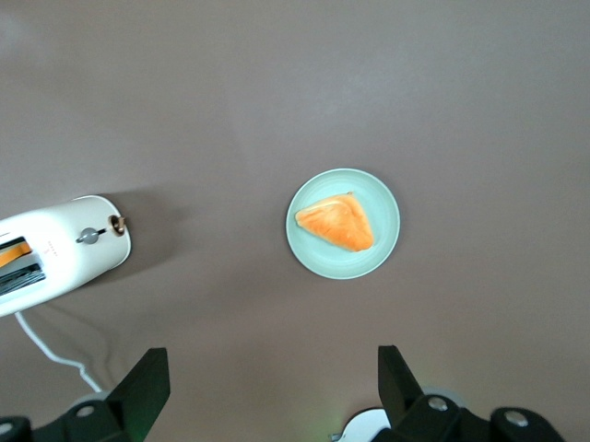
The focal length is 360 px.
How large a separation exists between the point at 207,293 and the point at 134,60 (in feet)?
1.409

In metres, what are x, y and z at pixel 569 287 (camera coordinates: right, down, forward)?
(0.513, 0.125, 0.668)

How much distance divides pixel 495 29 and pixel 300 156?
1.265ft

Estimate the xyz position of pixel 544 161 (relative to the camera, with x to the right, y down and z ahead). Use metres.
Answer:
(0.435, -0.107, 0.624)

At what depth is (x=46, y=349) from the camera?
665mm

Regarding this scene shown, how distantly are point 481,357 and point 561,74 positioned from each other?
1.758ft

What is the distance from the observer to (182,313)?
68.0cm

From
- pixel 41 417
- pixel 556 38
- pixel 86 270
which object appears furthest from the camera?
pixel 41 417

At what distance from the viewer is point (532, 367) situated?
2.292 feet

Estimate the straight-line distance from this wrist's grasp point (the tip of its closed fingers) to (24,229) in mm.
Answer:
499

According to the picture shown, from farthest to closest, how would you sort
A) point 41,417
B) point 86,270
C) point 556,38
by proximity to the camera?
point 41,417 > point 556,38 > point 86,270

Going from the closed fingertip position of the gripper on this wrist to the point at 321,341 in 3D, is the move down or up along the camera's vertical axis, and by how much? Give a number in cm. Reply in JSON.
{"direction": "down", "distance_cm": 17.9}

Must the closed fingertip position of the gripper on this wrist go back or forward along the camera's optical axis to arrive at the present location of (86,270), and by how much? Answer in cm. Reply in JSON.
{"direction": "forward", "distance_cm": 36.2}

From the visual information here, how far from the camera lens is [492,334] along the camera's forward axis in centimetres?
68.5

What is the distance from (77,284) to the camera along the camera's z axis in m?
0.516

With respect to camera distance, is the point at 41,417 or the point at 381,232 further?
the point at 41,417

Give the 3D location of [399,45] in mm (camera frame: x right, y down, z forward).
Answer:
(168, -295, 589)

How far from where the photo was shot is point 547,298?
67.2cm

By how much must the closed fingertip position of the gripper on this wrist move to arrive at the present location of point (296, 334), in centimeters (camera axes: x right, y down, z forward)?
(0.5, 16.5, 53.1)

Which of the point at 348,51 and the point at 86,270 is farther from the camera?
the point at 348,51

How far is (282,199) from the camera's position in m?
0.638

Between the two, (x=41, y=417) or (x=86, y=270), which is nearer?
(x=86, y=270)

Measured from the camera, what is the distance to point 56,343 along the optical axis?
0.693 metres

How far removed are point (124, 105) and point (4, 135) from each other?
0.224m

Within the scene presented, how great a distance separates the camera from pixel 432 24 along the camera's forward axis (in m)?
0.583

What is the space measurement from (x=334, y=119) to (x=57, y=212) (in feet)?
1.485

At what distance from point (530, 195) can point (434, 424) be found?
2.223ft
